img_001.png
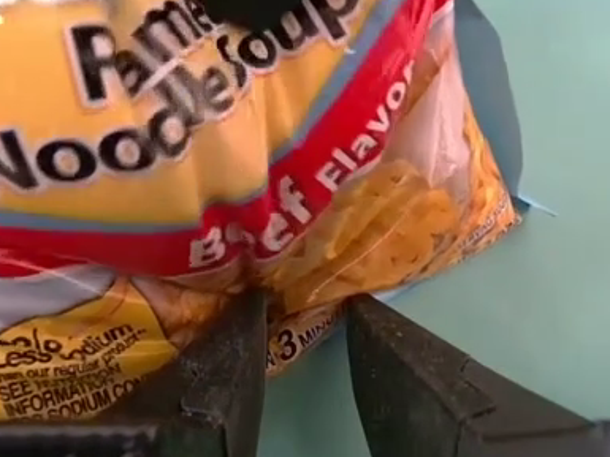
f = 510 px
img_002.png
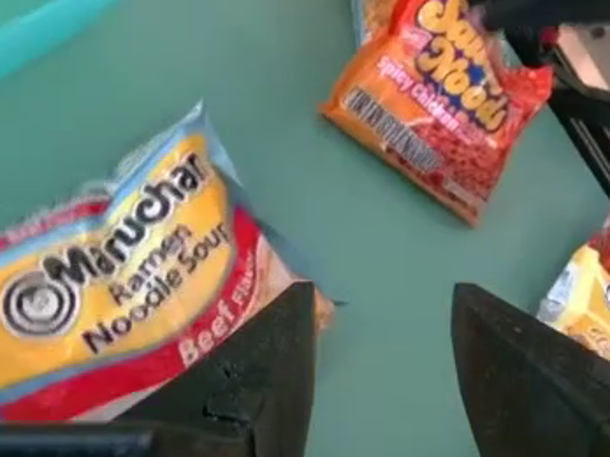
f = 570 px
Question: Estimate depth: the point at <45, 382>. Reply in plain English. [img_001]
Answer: Around 8.6 cm.

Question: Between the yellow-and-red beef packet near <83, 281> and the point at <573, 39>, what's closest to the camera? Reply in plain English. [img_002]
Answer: It looks like the yellow-and-red beef packet near <83, 281> is nearer.

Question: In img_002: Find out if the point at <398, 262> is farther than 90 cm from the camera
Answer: Nope

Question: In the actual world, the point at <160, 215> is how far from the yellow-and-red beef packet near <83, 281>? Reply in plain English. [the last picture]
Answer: 3.6 cm

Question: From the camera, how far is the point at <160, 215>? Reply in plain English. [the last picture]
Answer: About 20.9 cm.

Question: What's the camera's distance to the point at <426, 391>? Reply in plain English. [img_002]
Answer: About 33.2 cm.

